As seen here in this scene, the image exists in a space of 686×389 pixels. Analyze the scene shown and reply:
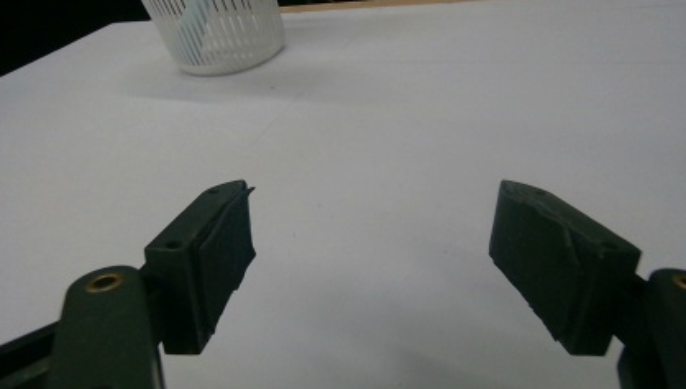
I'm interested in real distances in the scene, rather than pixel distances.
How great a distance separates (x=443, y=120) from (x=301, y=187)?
0.10 metres

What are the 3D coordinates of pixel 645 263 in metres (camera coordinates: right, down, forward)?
(0.119, 0.027, 0.140)

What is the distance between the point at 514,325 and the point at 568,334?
0.209ft

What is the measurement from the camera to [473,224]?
0.553 ft

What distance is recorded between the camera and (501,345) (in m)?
0.13

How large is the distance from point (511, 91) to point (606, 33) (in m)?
0.11

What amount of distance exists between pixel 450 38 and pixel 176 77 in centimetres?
27.9

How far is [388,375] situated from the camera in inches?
5.00

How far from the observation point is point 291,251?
0.18 meters

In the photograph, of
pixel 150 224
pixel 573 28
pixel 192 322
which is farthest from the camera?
pixel 573 28

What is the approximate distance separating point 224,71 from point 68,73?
0.27 meters

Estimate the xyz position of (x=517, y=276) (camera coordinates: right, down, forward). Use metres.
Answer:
(0.043, 0.020, 0.088)

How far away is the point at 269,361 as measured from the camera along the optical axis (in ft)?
0.45

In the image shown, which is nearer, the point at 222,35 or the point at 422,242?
the point at 422,242

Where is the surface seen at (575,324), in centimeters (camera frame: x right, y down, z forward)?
(4.7, 2.6, 7.2)

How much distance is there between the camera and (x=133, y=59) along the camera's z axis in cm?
45.0

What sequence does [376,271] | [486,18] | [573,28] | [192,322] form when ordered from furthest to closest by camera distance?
1. [486,18]
2. [573,28]
3. [376,271]
4. [192,322]

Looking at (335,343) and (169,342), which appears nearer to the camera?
(169,342)

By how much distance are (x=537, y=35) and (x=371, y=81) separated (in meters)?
0.15

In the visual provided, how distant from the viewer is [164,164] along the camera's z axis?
25.4cm

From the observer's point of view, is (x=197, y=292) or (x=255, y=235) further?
(x=255, y=235)

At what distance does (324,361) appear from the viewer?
13.4 centimetres

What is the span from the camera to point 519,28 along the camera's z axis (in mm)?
312
